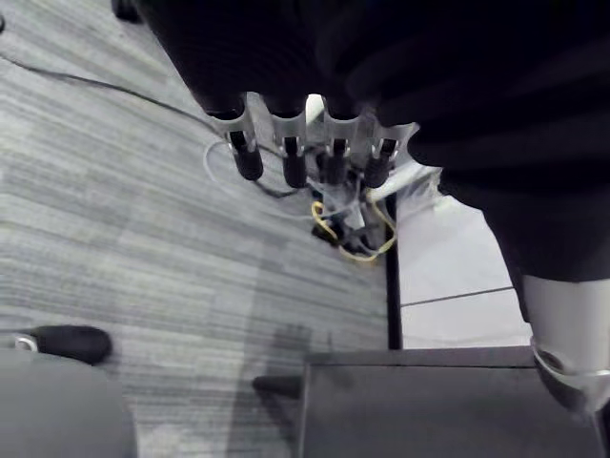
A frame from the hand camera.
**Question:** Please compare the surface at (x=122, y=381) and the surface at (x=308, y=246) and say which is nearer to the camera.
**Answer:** surface at (x=122, y=381)

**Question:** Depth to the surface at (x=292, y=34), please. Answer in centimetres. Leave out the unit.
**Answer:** 6.0

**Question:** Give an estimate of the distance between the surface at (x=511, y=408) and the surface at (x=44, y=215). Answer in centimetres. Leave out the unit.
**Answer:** 70.3

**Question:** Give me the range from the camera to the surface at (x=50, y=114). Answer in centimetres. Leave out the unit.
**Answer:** 56.0

